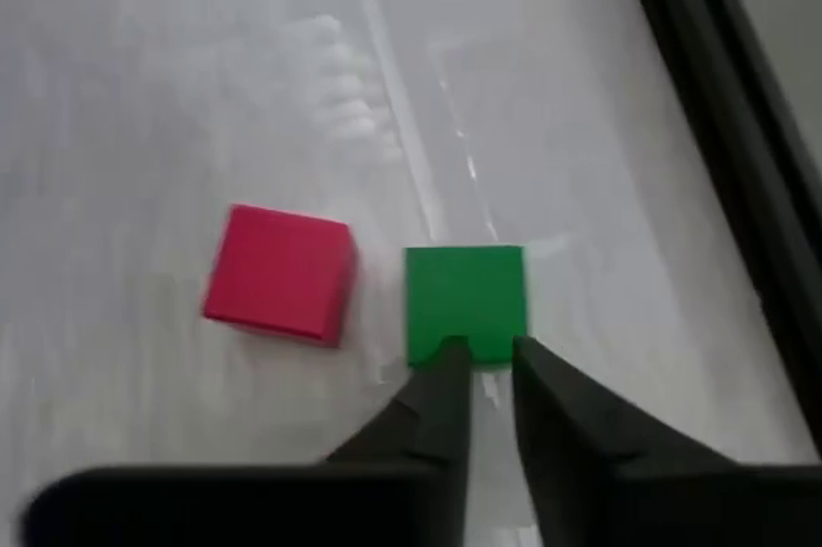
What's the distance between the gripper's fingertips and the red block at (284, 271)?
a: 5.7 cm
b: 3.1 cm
a
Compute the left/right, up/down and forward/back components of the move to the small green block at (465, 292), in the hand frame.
left 0.3 cm, up 0.7 cm, forward 2.6 cm
